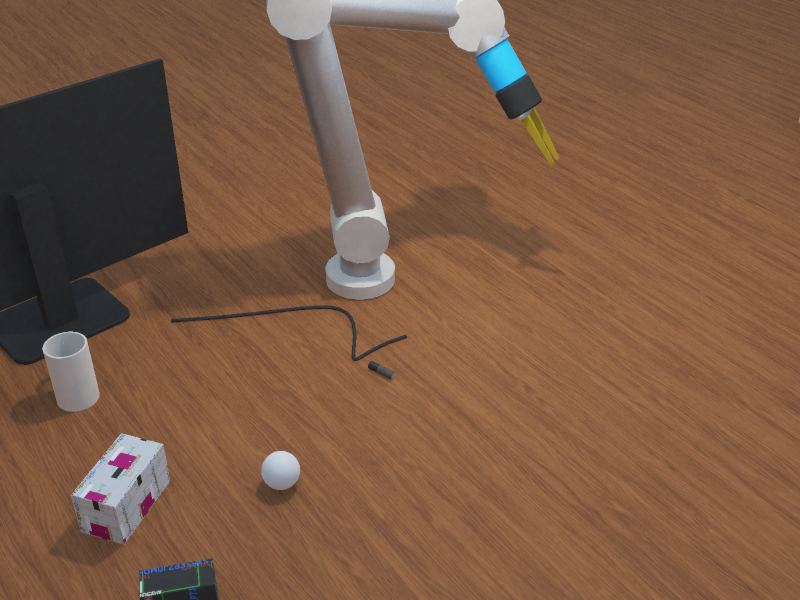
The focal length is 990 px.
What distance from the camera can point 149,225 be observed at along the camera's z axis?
1.85 metres

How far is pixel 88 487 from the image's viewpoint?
137.2 centimetres

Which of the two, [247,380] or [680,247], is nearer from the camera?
[247,380]

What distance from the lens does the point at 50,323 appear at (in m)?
1.76

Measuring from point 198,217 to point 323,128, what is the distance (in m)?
0.53

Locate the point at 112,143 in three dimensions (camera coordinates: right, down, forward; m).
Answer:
(-0.497, -0.271, 1.717)

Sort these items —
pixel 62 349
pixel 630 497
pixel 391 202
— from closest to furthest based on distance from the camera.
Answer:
1. pixel 630 497
2. pixel 62 349
3. pixel 391 202

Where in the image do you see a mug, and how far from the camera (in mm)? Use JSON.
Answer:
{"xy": [71, 371], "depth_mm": 1565}

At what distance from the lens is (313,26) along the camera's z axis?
1551 mm

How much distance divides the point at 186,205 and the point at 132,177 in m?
0.37

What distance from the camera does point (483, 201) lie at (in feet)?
7.07

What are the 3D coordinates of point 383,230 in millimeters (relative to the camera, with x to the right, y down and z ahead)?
(-30, -125, 1787)

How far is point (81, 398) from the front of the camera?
1601mm

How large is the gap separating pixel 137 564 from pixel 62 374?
0.36 meters

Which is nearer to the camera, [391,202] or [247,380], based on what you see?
[247,380]

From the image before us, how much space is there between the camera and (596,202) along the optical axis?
7.060 feet

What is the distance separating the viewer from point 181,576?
3.757 feet

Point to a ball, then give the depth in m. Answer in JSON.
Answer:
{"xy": [280, 470], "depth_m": 1.438}

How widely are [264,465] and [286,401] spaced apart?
0.20 meters
